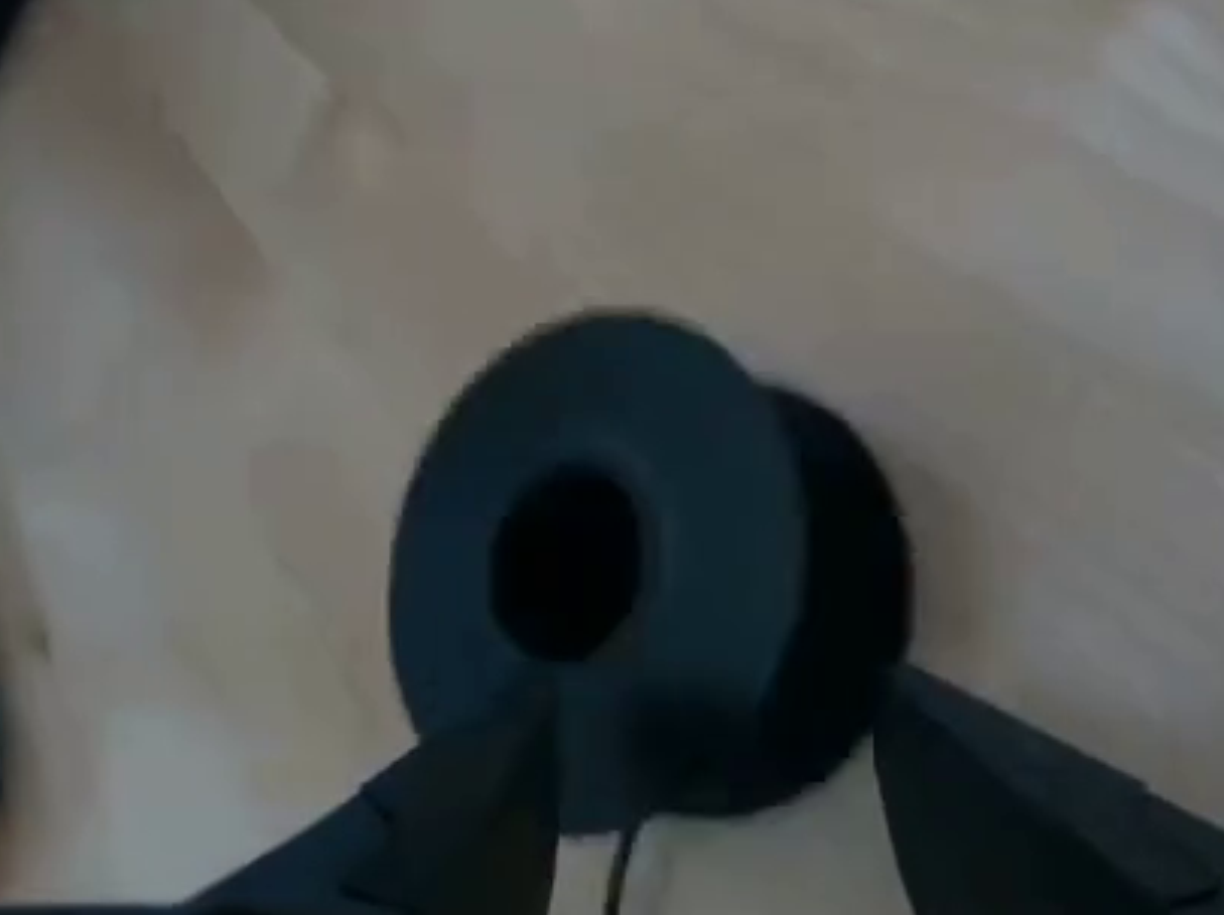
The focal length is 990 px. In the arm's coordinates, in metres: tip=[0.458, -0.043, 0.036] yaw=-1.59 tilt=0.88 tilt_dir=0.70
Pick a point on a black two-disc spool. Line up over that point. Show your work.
Black two-disc spool: pixel (757, 590)
Spot straight below the gripper: (746, 702)
Error right in the image ≈ 0.002 m
Error up in the image ≈ 0.013 m
Image right, in the arm's axes = (cos(yaw), sin(yaw)) = (cos(-1.59), sin(-1.59)) = (-0.019, -1.000)
Image up, in the arm's axes = (-sin(yaw), cos(yaw)) = (1.000, -0.019)
Move = error right × image right + error up × image up = 0.002 × (-0.019, -1.000) + 0.013 × (1.000, -0.019) = (0.013, -0.002) m
New position = tip + move = (0.458, -0.043) + (0.013, -0.002) = (0.471, -0.045) m
Distance to move = √(0.013² + (-0.002)²) = 0.013 m
Already lined up (within 0.02 m)? 0.013 < 0.02, so yes
